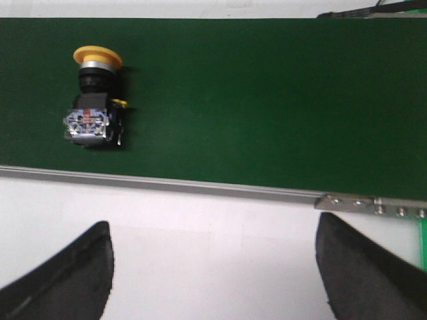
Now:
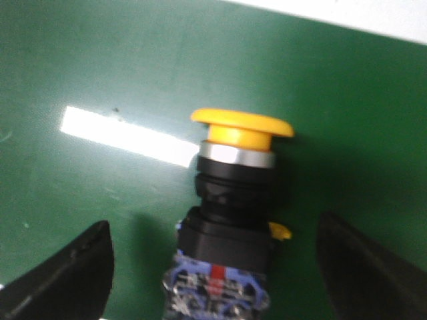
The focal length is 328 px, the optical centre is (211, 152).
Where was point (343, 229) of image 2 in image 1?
on the gripper
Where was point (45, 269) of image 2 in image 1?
on the gripper
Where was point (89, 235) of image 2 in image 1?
on the gripper
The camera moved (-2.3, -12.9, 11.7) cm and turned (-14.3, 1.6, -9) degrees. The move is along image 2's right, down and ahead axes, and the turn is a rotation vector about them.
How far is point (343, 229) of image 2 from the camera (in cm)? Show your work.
In image 1: it moves with the camera, so can't triangulate
Depth by eye ~ 9.9 cm
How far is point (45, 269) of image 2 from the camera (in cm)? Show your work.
In image 1: it moves with the camera, so can't triangulate
Depth by eye ~ 8.2 cm
